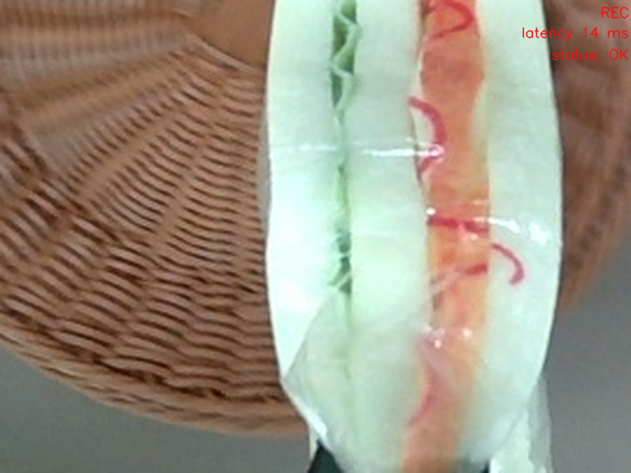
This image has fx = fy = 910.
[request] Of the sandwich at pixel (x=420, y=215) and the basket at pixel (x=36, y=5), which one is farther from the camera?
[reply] The basket
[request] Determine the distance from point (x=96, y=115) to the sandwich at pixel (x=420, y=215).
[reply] 0.250 m
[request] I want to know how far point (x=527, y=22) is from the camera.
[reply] 0.151 m
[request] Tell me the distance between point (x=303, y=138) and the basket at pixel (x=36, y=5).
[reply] 0.243 m
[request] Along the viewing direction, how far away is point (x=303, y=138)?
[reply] 0.149 m
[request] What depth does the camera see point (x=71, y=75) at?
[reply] 0.364 m
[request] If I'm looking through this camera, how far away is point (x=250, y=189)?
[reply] 0.364 m
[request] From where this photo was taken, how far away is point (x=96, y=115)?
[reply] 0.366 m
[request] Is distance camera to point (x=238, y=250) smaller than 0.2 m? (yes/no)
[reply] No
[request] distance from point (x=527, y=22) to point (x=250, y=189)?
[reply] 0.222 m
